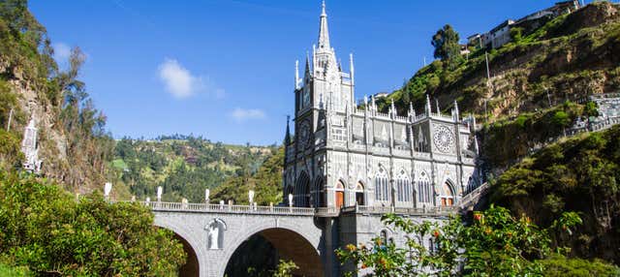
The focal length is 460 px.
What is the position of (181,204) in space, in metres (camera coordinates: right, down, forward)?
(-9.50, 4.91, 33.88)

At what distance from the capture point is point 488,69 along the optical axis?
71250 mm

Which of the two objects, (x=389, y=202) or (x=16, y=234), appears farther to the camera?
(x=389, y=202)

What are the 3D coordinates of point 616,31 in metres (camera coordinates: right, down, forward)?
(35.81, -12.50, 53.44)

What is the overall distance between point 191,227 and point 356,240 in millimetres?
13062

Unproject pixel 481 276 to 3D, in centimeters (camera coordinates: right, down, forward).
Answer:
(424, 340, 1127)

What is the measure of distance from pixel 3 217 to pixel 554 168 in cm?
3517

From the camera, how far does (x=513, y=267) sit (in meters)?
11.5

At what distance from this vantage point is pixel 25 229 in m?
18.5

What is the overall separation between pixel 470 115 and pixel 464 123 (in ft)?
12.0

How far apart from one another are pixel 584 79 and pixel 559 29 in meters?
21.6

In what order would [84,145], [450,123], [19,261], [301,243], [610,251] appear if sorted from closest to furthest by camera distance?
[19,261] → [610,251] → [301,243] → [450,123] → [84,145]

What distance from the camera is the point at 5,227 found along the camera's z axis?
18.1 m

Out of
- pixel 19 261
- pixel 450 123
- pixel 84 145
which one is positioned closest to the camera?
pixel 19 261

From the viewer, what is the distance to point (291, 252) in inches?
1704

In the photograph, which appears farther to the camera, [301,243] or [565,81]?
[565,81]

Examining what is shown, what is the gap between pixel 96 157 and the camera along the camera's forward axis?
67.1 m

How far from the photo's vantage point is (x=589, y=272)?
2311 centimetres

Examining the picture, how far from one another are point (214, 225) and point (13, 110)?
76.7ft

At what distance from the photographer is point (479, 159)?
50781mm

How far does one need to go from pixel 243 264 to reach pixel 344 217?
77.3 ft

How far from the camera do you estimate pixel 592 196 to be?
3212cm

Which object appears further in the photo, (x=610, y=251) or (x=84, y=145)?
(x=84, y=145)
